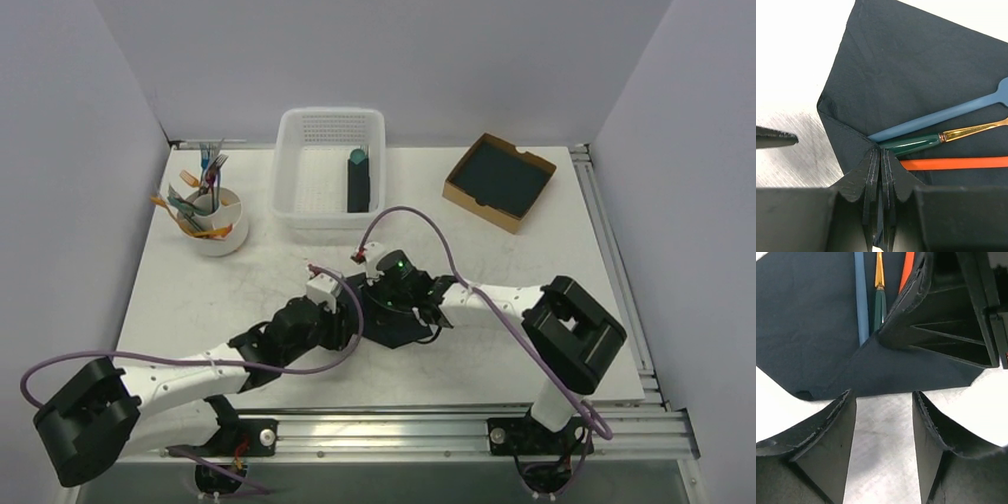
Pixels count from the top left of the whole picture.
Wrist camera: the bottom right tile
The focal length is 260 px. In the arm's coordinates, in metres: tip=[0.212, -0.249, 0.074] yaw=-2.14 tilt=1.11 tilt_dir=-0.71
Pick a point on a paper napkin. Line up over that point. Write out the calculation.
Paper napkin: at (796, 316)
Where the gripper would land: (866, 401)
Offset right in the image ≈ -0.058 m
Offset up in the image ≈ 0.063 m
Image right, in the arm's axes = (cos(yaw), sin(yaw)) = (cos(-2.14), sin(-2.14)) = (-0.539, -0.842)
Image up, in the arm's axes = (-sin(yaw), cos(yaw)) = (0.842, -0.539)
Move = offset right * image right + offset up * image up = -0.058 * (-0.539, -0.842) + 0.063 * (0.842, -0.539) = (0.084, 0.015) m
New position = tip + move = (0.212, -0.249) + (0.084, 0.015) = (0.296, -0.234) m
Distance to move = sqrt(0.084^2 + 0.015^2) = 0.085 m
Lined up before moving (within 0.02 m)? 0.085 >= 0.02, so no
